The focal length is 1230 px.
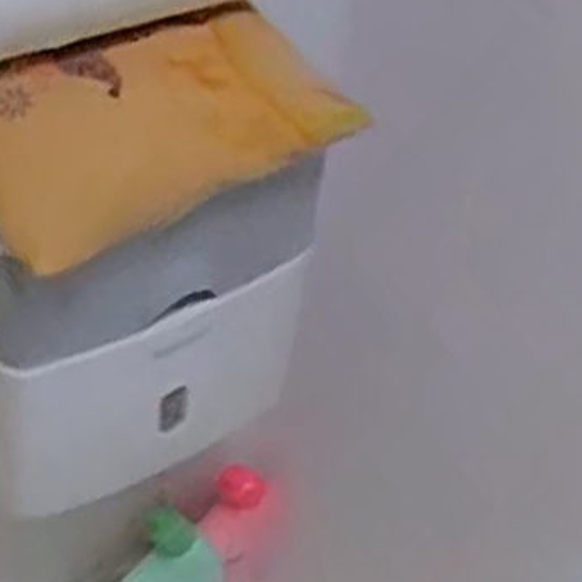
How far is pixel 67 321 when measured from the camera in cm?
55.2

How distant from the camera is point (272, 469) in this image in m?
1.024

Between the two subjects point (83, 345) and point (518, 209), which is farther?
point (518, 209)

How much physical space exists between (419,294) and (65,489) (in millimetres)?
399

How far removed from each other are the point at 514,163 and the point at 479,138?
0.126 feet

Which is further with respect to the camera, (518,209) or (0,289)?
(518,209)

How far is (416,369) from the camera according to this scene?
98.9 cm

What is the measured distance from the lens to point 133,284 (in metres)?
0.556

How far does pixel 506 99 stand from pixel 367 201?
121mm

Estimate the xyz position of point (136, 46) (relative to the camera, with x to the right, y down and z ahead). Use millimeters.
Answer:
(-68, -107, 535)

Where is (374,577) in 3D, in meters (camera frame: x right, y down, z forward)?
(0.070, 0.243, 1.051)

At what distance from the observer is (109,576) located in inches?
40.47

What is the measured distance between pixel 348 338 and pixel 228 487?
15.1 centimetres

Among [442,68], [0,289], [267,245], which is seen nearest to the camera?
[0,289]

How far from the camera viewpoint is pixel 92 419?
616 mm

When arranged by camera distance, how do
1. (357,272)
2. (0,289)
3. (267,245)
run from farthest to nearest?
(357,272) → (267,245) → (0,289)

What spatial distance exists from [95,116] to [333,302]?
1.505 ft

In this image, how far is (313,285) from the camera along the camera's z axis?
942 millimetres

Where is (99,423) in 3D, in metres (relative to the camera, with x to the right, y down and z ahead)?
(-0.098, 0.068, 0.621)

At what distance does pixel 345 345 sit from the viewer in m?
0.974

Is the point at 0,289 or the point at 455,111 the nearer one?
the point at 0,289

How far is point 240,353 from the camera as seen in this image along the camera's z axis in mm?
654

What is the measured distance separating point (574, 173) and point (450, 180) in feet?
0.302
